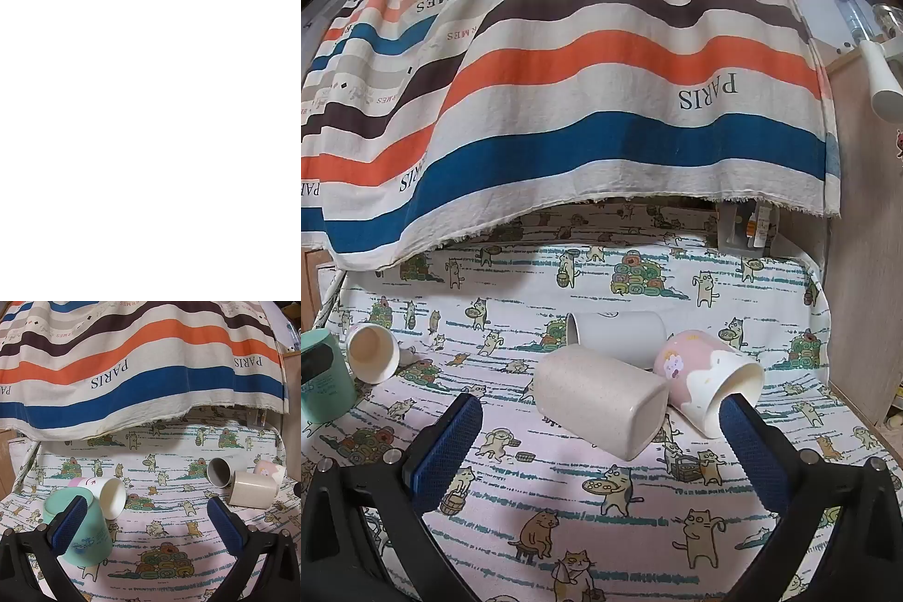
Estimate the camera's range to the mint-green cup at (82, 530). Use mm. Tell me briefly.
126mm, roughly.
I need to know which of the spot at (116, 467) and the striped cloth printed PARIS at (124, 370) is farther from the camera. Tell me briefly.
Probably the spot at (116, 467).
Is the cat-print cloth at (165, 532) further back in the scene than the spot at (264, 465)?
no
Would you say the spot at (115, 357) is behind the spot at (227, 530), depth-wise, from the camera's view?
yes
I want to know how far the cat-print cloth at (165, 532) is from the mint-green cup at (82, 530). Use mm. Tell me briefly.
Best guess: 137mm.
